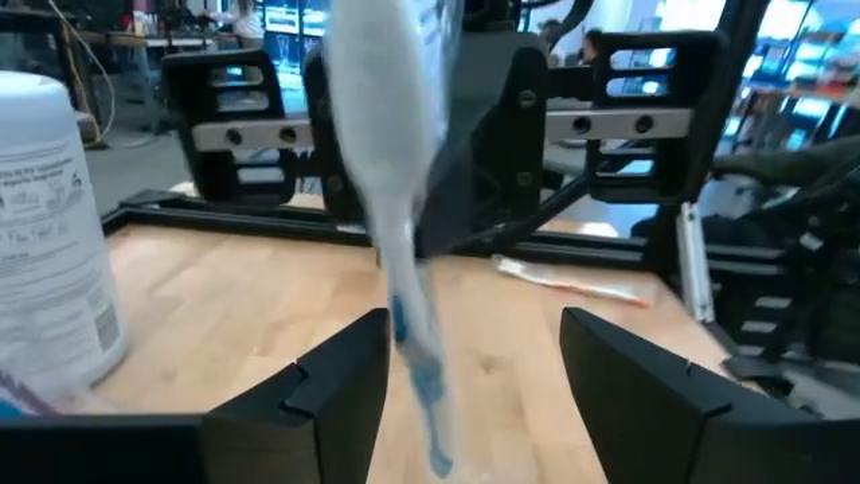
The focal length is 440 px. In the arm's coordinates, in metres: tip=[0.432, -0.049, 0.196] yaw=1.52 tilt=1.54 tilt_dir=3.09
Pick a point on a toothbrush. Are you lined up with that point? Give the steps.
Toothbrush: at (386, 35)
Spot straight below the gripper: below the image
Gap right in the image ~ -0.024 m
Gap up in the image ~ -0.014 m (as if seen from straight overhead; perspective puts the point's pixel above the landing spot)
Image right, in the arm's axes = (cos(yaw), sin(yaw)) = (cos(1.52), sin(1.52)) = (0.051, 0.999)
Image up, in the arm's axes = (-sin(yaw), cos(yaw)) = (-0.999, 0.051)
Move = gap right * image right + gap up * image up = -0.024 * (0.051, 0.999) + (-0.014) * (-0.999, 0.051) = (0.013, -0.025) m
Target = tip + move = (0.432, -0.049) + (0.013, -0.025) = (0.445, -0.074) m
Length of the move = sqrt(0.013**2 + (-0.025)**2) = 0.028 m
Lined up (within 0.02 m)? 0.028 >= 0.02, so no
